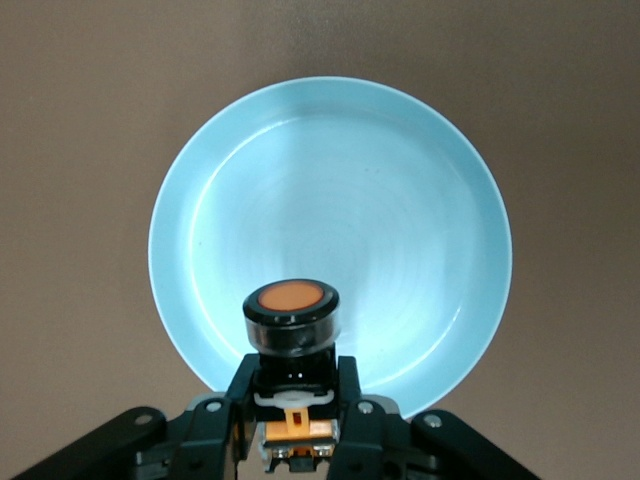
Input: The switch at (290, 318) vs the tabletop at (80, 120): is the first one nearer the camera? (yes/no)
Output: yes
Input: I'd like the distance from the camera to the blue plate at (401, 180). [mm] Tell me briefly.
Output: The blue plate at (401, 180) is at a depth of 202 millimetres.
Input: Quick one: depth of point (312, 19), in mm? Tell me briefly.
Output: Point (312, 19) sits 197 millimetres from the camera.
Input: How far are the tabletop at (80, 120) and the blue plate at (401, 180) from each other, in mm? Tell me briefly.
Output: The tabletop at (80, 120) and the blue plate at (401, 180) sit about 178 millimetres from each other.
Input: How far away does point (223, 217) sit from the point where this was shot, in mm? Tell me briefly.
Output: The estimated depth of point (223, 217) from the camera is 210 millimetres.
Input: What's the z-distance of point (480, 233) from the camera, in mm? Tell me briefly.
Output: Along the camera's viewing axis, point (480, 233) is 199 millimetres out.
Input: distance camera point (60, 103)
[mm] Tell me briefly.
Output: Point (60, 103) lies at roughly 211 millimetres from the camera.
Input: Would you say point (186, 131) sits under 400 millimetres away from the camera? (yes/no)
Output: yes
